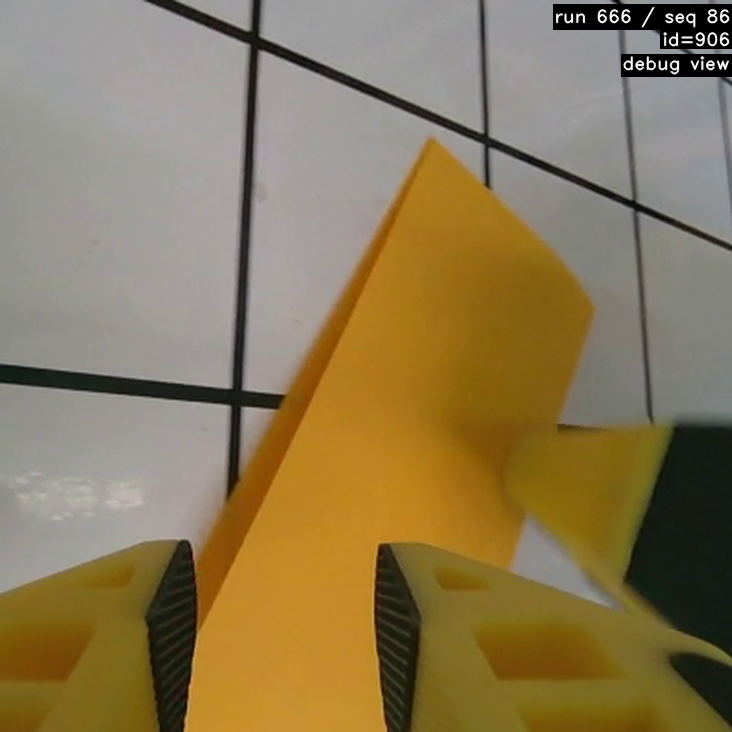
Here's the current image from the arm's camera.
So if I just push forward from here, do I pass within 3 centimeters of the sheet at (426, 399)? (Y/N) N
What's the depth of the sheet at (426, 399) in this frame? around 21.9 centimeters
